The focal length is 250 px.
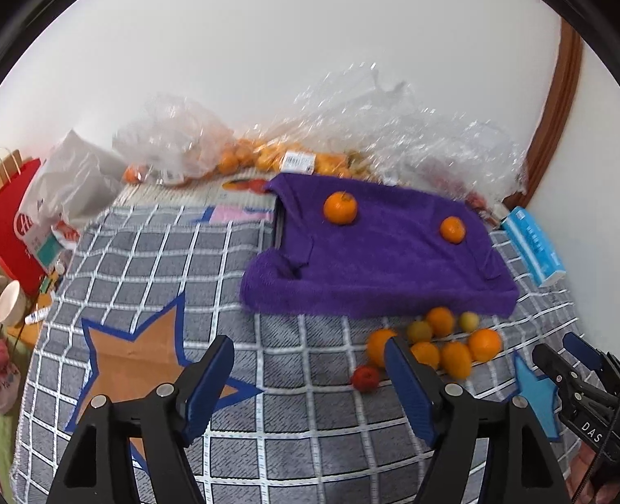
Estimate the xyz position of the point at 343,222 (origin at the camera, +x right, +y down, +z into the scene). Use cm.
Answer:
(4.3, -3.8, 32.0)

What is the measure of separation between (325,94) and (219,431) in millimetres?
453

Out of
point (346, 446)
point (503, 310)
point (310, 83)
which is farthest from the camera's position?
point (310, 83)

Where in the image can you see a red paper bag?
(11, 227)

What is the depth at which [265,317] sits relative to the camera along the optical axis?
0.229 m

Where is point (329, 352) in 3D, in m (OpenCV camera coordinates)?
(0.017, 0.089, 0.212)

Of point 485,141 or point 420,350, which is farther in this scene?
point 485,141

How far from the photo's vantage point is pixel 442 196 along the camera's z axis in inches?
15.05

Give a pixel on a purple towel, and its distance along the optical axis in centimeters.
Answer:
(386, 259), 29.9 centimeters

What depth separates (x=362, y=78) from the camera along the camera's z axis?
0.317 meters

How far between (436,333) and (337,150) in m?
0.332

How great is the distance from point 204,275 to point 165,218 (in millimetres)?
124

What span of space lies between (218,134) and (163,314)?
0.279 meters

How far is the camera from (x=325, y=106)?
369 mm

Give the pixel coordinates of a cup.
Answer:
(9, 302)

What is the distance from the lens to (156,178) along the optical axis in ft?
1.069

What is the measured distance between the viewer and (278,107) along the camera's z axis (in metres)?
0.421

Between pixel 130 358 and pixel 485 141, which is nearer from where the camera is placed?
pixel 130 358

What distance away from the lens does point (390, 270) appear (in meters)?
0.289

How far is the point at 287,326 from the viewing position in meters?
0.223
